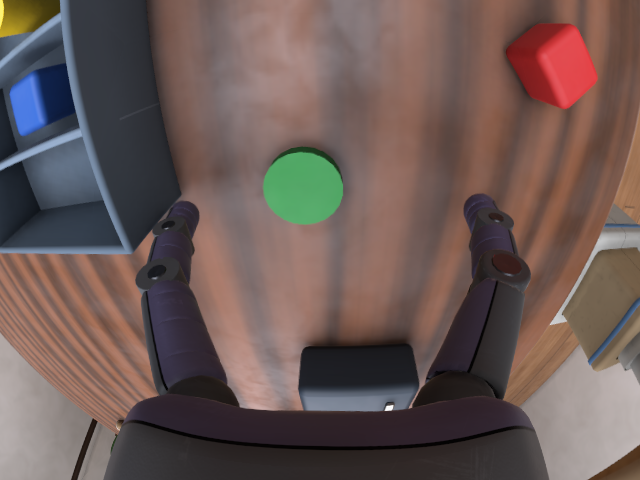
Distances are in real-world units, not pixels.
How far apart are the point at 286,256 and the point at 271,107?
3.71 inches

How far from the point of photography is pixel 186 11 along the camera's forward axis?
101 millimetres

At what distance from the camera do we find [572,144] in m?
0.129

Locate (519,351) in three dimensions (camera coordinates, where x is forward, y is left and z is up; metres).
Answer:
(0.261, -0.229, -0.128)

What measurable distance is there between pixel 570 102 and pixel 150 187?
8.24 inches

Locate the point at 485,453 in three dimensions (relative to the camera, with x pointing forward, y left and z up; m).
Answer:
(0.029, -0.024, -0.031)

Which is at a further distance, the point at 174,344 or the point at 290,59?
the point at 290,59

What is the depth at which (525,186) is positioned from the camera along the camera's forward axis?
15.0cm

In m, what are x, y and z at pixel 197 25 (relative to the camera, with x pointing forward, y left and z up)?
(0.106, 0.060, 0.106)

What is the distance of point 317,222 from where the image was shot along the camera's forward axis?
16.0cm

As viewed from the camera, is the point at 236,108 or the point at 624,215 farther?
the point at 624,215

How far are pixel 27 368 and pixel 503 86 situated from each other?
162.68 inches

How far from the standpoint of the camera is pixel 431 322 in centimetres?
22.4

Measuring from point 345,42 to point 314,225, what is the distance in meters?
0.104

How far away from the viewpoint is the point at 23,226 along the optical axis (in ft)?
0.471

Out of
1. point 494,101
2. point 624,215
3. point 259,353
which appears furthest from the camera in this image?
point 624,215

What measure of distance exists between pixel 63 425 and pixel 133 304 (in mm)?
4318

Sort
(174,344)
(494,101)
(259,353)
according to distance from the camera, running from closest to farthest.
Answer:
(174,344), (494,101), (259,353)

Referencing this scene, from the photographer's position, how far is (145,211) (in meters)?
0.124

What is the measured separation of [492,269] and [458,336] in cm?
2.9

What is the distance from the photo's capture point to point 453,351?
0.197ft

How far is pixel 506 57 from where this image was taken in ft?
0.353

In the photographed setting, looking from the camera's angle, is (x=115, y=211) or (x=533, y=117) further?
(x=533, y=117)
